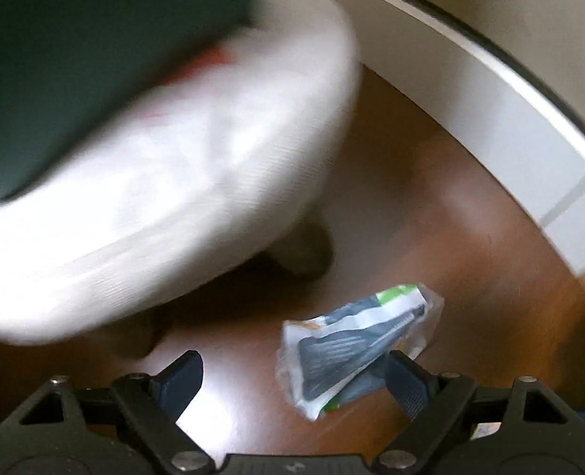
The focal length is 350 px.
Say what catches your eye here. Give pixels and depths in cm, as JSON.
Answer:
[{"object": "dark green bin", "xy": [62, 52], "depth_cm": 9.1}, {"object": "white round stool", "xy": [133, 193], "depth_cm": 10.4}]

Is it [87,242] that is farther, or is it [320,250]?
[320,250]

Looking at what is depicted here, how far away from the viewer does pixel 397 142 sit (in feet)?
1.019

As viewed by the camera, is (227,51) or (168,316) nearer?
(227,51)

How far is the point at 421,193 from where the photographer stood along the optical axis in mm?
289

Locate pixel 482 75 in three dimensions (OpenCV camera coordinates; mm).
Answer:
(145, -130, 225)

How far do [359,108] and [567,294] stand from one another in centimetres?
26.6

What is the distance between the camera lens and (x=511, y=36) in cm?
18.7

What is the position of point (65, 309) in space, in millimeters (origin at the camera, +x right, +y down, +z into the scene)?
(-77, 23, 100)

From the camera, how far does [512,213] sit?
0.273 m

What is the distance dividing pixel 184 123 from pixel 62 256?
0.197 ft

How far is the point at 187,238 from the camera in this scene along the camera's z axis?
105mm

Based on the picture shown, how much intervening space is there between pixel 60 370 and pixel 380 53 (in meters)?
0.418

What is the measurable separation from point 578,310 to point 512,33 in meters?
0.240

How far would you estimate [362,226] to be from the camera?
0.924 ft

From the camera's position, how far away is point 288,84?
114 mm

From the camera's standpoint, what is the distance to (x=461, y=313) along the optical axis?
0.249 m

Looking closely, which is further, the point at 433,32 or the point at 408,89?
the point at 408,89
